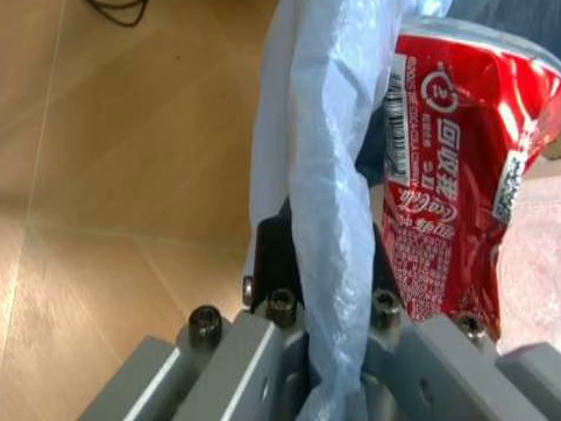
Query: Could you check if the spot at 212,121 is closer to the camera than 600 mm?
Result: No.
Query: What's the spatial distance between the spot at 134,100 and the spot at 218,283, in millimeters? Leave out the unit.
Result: 358
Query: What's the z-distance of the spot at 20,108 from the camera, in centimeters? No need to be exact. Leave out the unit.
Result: 75
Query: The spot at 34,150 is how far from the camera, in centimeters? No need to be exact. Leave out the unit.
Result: 74
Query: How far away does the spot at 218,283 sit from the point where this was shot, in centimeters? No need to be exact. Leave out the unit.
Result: 82
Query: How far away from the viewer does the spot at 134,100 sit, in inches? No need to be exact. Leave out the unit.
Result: 33
